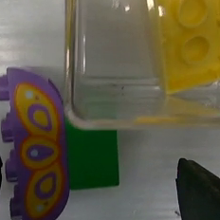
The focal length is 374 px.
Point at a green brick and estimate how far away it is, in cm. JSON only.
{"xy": [93, 160], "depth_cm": 14.0}
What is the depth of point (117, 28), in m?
0.163
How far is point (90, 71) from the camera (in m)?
0.165
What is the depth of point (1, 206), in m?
0.170
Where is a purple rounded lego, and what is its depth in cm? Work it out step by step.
Pixel: (36, 148)
Edge pixels: (10, 151), (67, 145)
Span in pixels = sqrt((67 - 10)^2 + (151 - 145)^2) = 57 px
Real span: about 2.1 cm
Distance = focal length * real span / span in pixels = 374 * 2.1 / 57 = 13.8 cm
